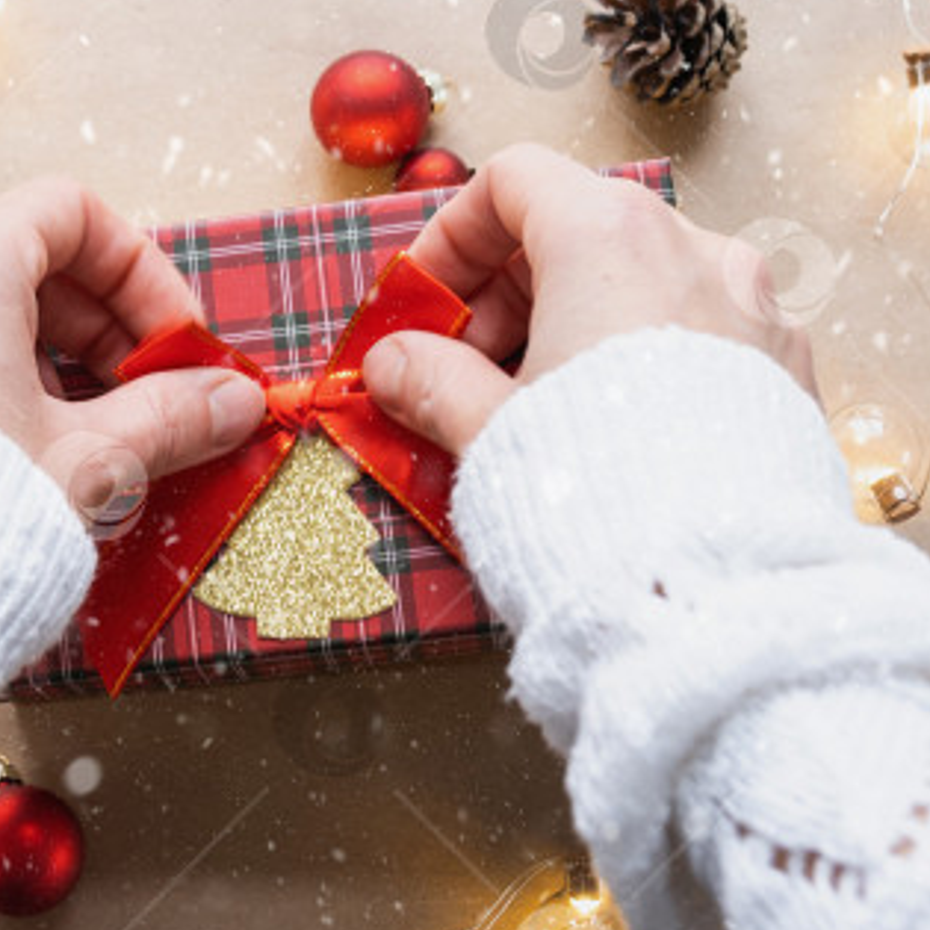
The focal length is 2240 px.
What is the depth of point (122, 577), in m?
0.469
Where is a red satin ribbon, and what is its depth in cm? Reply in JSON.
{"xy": [243, 473], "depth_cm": 47.1}
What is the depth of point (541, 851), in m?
0.521
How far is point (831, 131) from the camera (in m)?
0.554
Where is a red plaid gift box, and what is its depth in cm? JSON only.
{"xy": [296, 338], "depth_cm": 49.3}
